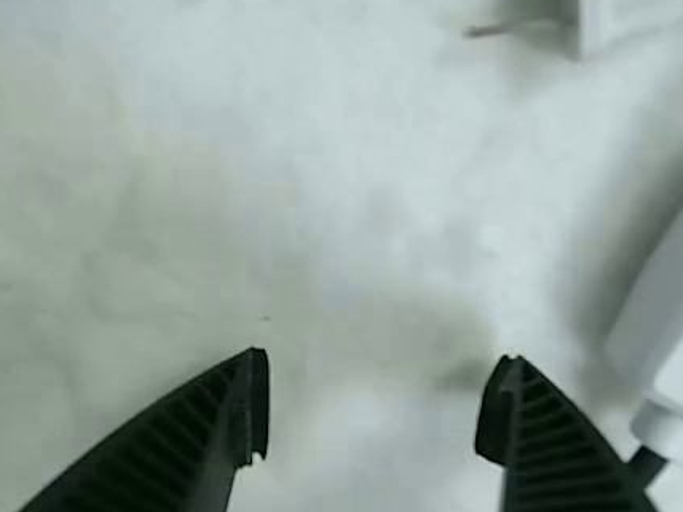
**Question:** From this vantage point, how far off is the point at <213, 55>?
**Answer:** Approximately 14.1 cm.

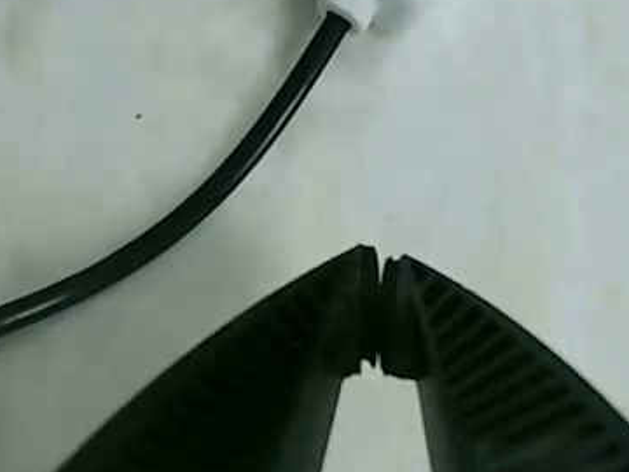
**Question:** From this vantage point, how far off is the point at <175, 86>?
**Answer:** Approximately 16.3 cm.

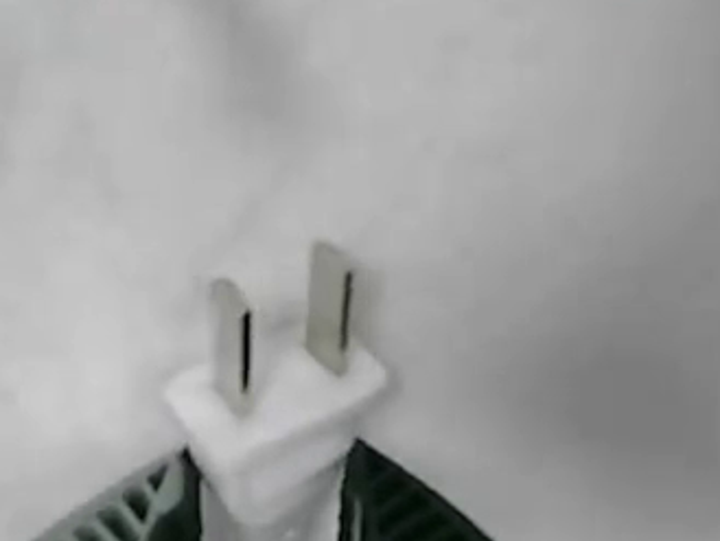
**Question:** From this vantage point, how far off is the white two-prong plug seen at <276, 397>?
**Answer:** Approximately 12.0 cm.

